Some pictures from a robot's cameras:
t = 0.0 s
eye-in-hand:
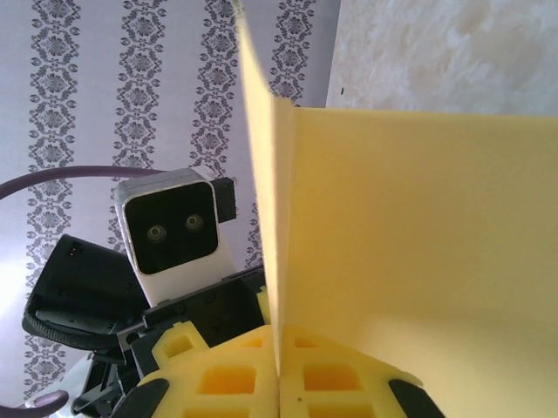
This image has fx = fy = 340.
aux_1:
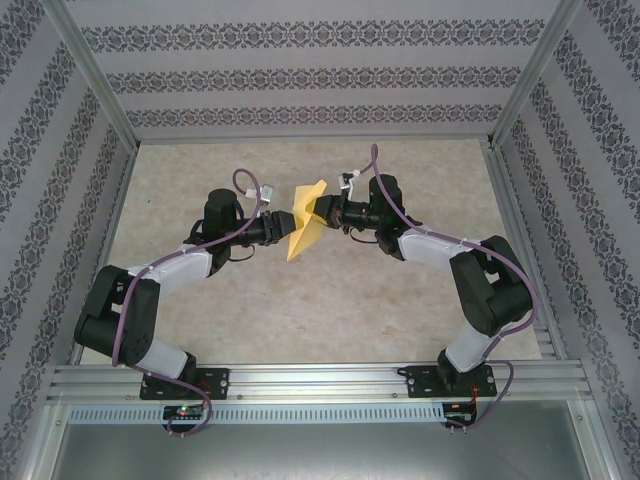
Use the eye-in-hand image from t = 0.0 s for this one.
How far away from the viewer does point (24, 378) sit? Looks like 662mm.
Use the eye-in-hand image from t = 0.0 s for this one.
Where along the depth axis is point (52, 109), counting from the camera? Roughly 572mm from the viewpoint.
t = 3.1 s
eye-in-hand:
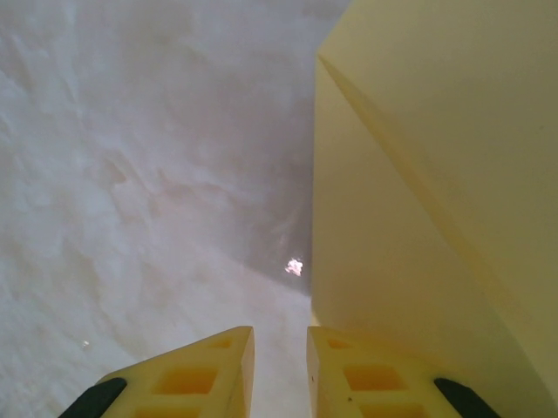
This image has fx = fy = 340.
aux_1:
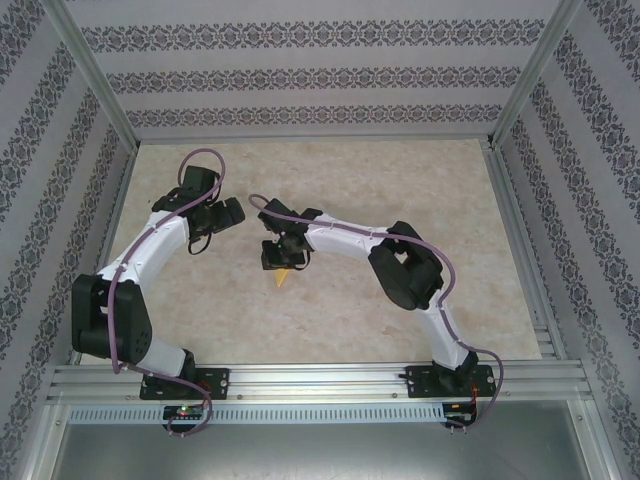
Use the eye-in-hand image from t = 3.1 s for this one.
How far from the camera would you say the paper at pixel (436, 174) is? Around 79mm.
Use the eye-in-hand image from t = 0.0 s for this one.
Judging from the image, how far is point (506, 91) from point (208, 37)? Around 506mm, point to point.
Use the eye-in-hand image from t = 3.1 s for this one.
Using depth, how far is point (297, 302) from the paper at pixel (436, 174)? Approximately 59mm.
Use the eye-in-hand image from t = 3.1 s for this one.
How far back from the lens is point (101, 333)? I'd estimate 164mm.
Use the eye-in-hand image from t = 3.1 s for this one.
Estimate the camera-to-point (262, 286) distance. The depth is 116mm.
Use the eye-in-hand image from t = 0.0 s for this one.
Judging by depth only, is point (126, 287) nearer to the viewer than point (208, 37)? Yes.
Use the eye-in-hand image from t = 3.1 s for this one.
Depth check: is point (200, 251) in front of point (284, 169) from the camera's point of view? No.
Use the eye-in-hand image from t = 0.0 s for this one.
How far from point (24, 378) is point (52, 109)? 519mm or so.
